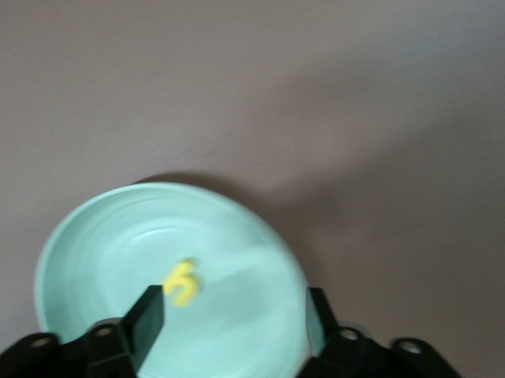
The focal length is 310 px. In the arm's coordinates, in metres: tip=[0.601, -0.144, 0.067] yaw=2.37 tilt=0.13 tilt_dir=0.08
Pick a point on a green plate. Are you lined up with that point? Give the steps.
Green plate: pixel (230, 277)
Where the gripper would land: (248, 260)
Gap right in the image ~ -0.014 m
Gap up in the image ~ -0.016 m
Image right, in the arm's axes = (cos(yaw), sin(yaw)) = (cos(2.37), sin(2.37)) = (-0.717, 0.697)
Image up, in the arm's axes = (-sin(yaw), cos(yaw)) = (-0.697, -0.717)
Move = gap right * image right + gap up * image up = -0.014 * (-0.717, 0.697) + (-0.016) * (-0.697, -0.717) = (0.021, 0.002) m
Goal = tip + move = (0.601, -0.144) + (0.021, 0.002) = (0.622, -0.142) m
Length of the move = sqrt(0.021**2 + 0.002**2) = 0.021 m
Lined up (within 0.02 m)? 0.021 >= 0.02, so no
